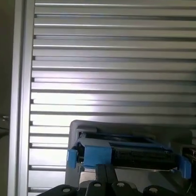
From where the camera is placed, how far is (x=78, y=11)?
344 millimetres

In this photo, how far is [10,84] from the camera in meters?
1.132

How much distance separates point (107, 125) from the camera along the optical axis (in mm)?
332

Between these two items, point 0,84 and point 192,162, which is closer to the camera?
point 192,162

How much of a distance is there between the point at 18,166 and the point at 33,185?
0.043 meters

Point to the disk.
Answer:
(128,153)

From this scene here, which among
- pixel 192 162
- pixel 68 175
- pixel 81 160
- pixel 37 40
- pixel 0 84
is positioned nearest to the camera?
pixel 81 160

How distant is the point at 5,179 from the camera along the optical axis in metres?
1.139

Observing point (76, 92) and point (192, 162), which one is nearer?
point (192, 162)

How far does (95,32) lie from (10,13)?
1.075 meters

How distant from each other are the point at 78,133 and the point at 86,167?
0.116 m

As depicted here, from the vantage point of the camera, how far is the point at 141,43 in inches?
13.45

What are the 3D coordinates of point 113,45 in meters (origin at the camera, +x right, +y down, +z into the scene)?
(0.028, -0.096, 0.341)

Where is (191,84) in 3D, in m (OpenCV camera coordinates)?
(0.167, -0.025, 0.342)

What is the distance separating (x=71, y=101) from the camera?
33.5cm

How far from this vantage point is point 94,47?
0.340m

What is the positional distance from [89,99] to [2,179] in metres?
1.112

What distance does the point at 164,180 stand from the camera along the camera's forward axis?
0.327m
